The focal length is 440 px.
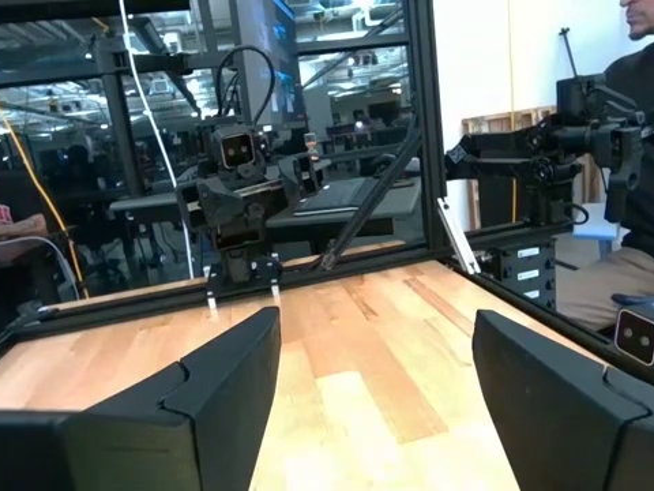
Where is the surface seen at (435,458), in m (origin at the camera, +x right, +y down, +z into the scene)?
(0.087, 0.171, 0.348)

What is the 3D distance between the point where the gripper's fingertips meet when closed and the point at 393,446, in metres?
0.303

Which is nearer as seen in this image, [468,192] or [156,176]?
[156,176]

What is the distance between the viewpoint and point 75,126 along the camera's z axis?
9.736 feet

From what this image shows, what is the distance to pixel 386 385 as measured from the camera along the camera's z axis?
0.456m

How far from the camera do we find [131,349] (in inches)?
24.72

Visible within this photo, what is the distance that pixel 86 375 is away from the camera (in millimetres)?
572

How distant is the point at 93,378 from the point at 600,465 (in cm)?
61.8

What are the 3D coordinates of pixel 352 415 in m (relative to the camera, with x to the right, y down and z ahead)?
(0.024, 0.161, 0.417)

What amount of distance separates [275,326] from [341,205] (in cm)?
97.8

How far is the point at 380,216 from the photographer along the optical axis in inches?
39.44

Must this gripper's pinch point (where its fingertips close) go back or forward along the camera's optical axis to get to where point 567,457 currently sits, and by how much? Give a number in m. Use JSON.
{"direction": "back", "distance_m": 0.041}

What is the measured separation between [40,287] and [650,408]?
2452 mm

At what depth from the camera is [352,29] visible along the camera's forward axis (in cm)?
338.4

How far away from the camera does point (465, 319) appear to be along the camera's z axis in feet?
1.891

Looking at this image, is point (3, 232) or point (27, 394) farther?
point (3, 232)

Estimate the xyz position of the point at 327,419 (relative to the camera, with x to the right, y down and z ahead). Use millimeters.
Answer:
(1, 165, 417)

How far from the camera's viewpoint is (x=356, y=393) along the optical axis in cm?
45.0

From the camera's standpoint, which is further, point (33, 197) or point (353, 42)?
point (353, 42)

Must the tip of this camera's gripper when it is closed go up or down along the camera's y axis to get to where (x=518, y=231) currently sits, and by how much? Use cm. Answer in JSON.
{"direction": "up", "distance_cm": 4.9}

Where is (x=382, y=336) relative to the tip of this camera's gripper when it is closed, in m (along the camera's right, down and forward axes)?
(0.059, 0.096, 0.453)

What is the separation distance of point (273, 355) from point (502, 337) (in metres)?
0.048

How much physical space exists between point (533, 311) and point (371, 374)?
24.5 centimetres

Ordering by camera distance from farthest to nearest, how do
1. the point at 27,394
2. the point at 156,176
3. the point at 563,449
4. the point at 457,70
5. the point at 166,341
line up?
the point at 457,70
the point at 156,176
the point at 166,341
the point at 27,394
the point at 563,449

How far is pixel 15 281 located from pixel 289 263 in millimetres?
1811

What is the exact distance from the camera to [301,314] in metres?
0.668

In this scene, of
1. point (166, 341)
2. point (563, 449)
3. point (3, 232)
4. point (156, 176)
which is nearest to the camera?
point (563, 449)
